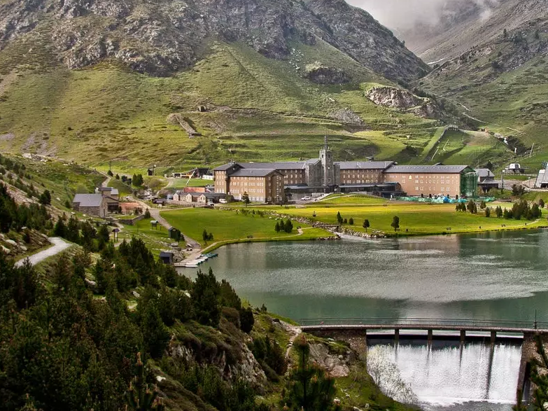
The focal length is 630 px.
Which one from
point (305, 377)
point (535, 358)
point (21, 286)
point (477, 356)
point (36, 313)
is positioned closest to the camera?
point (305, 377)

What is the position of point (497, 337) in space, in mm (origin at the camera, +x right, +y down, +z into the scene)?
(18341, 10755, 51620)

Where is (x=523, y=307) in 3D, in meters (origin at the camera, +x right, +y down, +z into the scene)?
(25.71, 10.47, 64.79)

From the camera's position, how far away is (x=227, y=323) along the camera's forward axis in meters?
44.3

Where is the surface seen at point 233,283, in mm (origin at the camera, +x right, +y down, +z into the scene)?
(-4998, 9678, 80622)

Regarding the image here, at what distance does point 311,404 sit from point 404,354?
37806 millimetres

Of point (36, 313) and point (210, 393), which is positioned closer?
point (36, 313)

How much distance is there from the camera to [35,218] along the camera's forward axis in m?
56.2

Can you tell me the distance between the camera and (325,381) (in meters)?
17.2

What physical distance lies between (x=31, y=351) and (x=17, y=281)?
1224 centimetres

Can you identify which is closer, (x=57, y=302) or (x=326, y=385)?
(x=326, y=385)

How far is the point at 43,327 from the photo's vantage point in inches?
893

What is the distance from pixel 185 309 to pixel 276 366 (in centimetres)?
907

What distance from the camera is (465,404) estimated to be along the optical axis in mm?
46509

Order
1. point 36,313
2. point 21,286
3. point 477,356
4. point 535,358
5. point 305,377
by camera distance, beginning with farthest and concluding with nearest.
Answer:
point 477,356, point 535,358, point 21,286, point 36,313, point 305,377

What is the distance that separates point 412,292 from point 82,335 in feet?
181

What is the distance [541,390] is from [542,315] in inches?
1794

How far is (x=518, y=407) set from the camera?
2346 centimetres

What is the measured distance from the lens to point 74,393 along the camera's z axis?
1689 cm

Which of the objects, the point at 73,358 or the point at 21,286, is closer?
the point at 73,358

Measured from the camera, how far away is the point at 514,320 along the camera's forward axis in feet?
197

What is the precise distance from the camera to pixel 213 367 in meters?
33.6

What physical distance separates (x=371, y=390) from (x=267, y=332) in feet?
29.9
